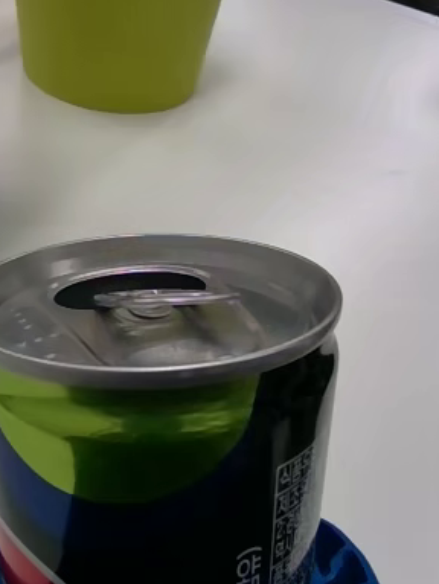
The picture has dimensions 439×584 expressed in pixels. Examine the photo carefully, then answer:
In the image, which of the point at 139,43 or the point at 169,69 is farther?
the point at 169,69

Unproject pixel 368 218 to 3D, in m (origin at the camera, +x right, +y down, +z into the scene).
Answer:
(0.109, -0.053, 0.456)

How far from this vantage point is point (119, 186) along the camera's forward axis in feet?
1.38

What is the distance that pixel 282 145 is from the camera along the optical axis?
0.51 m

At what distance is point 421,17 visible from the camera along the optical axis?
2.789ft

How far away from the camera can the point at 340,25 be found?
761mm

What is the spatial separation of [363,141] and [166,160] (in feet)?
0.63

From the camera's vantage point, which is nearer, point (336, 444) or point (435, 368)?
point (336, 444)

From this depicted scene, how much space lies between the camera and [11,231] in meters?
0.36

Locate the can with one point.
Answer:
(154, 476)

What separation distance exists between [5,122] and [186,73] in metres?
0.16

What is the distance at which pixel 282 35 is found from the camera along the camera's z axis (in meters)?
0.70

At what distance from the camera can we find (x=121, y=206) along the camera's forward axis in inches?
15.98

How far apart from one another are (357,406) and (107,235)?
182mm

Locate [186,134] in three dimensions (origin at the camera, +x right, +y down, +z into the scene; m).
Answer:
(-0.027, -0.127, 0.494)

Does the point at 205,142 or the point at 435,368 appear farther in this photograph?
the point at 205,142

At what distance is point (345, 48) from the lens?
70.7cm

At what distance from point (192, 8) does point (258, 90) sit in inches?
5.15
